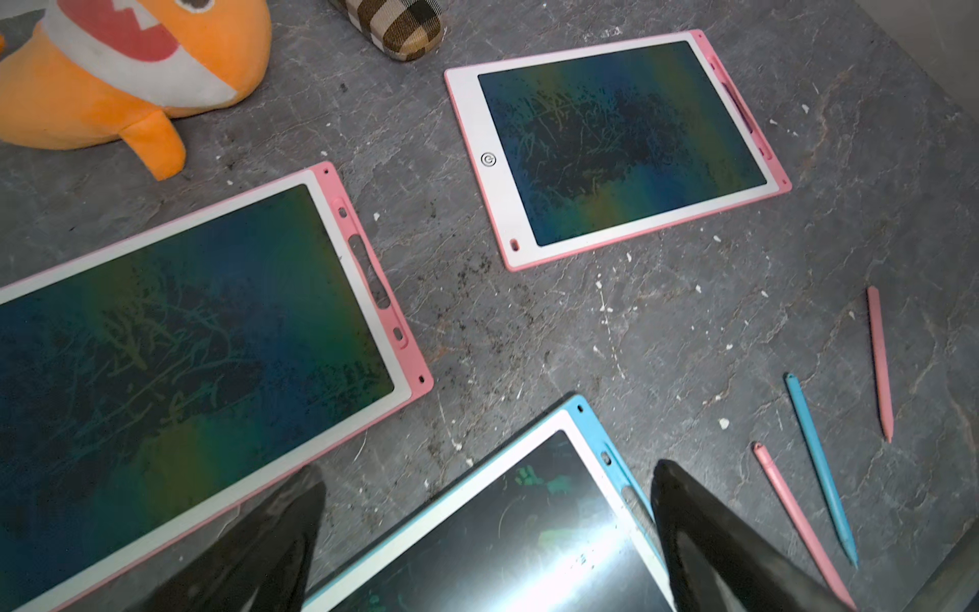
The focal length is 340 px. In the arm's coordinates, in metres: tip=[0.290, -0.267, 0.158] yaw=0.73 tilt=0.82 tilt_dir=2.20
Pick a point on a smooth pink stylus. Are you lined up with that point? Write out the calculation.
Smooth pink stylus: at (885, 409)
Going straight down, the gripper lands at: (465, 453)
Offset right in the picture ≈ 0.324 m
Offset up in the picture ≈ 0.026 m
Picture right, in the arm's axes = (cos(yaw), sin(yaw)) = (cos(0.73), sin(0.73)) = (0.745, 0.667)
Picture up, in the arm's axes = (-sin(yaw), cos(yaw)) = (-0.667, 0.745)
Move = offset right × picture right + offset up × picture up = 0.324 × (0.745, 0.667) + 0.026 × (-0.667, 0.745) = (0.224, 0.235) m
Goal = tip + move = (0.290, -0.267) + (0.224, 0.235) = (0.514, -0.032) m
Length of the move = √(0.224² + 0.235²) = 0.325 m
Lined up (within 0.02 m)? 0.325 ≥ 0.02, so no
